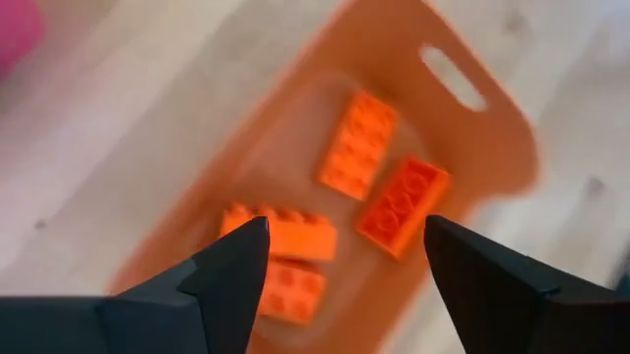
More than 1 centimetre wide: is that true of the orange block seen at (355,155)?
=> yes
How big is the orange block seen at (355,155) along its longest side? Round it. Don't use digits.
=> six centimetres
